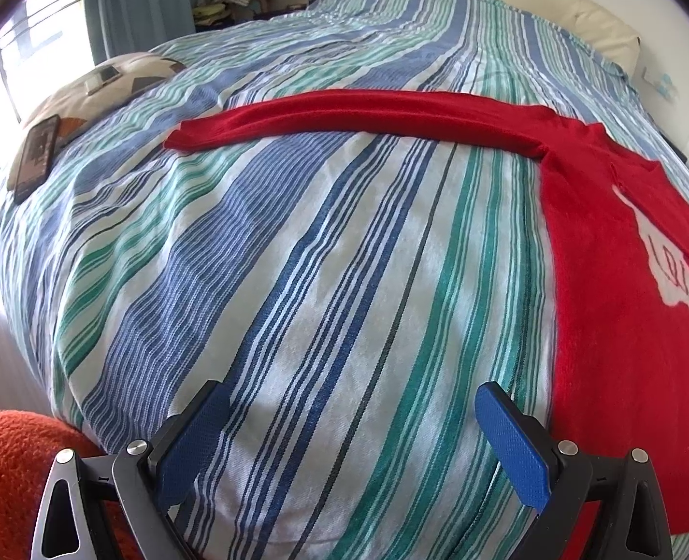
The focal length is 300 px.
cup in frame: False.
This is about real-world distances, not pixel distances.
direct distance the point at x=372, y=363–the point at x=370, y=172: 11.9 cm.
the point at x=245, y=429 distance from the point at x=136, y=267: 10.8 cm.
